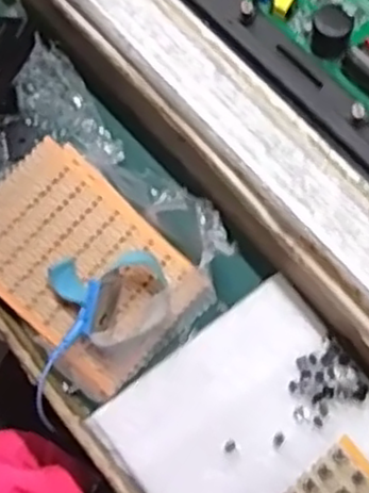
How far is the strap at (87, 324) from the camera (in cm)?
41.8
